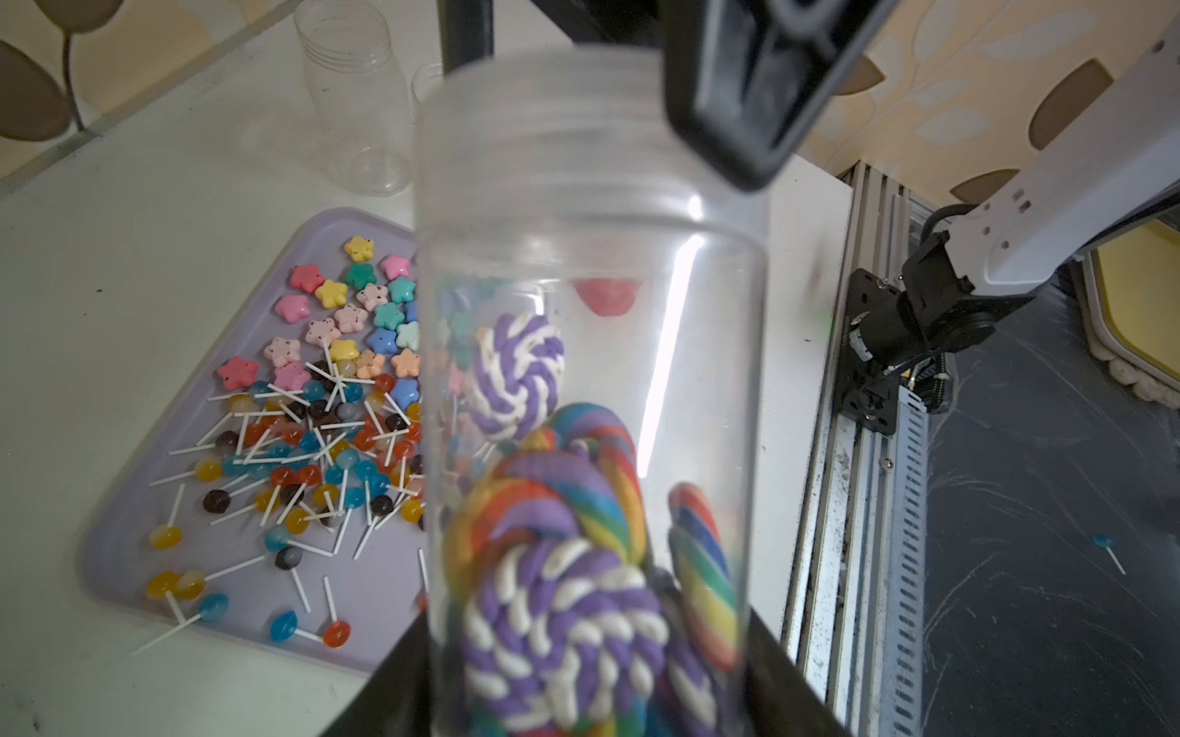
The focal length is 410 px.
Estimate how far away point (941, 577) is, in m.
0.392
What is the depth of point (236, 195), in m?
0.366
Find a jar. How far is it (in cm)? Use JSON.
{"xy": [354, 78], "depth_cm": 30.7}
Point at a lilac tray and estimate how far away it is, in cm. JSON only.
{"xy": [378, 581], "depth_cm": 28.5}
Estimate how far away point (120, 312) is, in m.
0.310
